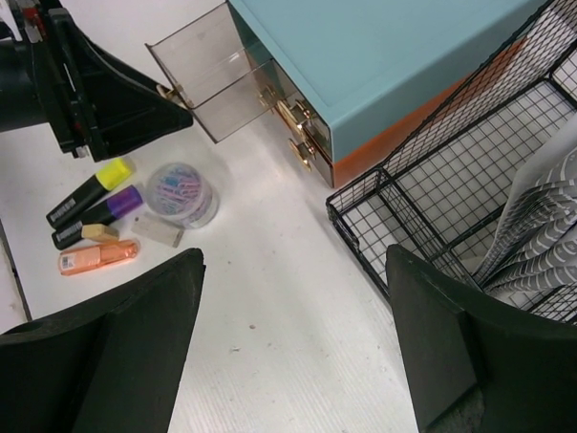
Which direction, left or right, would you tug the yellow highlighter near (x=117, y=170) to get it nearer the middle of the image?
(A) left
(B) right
(B) right
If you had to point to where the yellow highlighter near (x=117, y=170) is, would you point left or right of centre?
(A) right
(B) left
(B) left
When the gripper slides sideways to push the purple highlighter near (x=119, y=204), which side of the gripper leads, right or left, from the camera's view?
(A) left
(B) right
(A) left
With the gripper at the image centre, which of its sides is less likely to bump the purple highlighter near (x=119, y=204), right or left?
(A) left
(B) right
(B) right
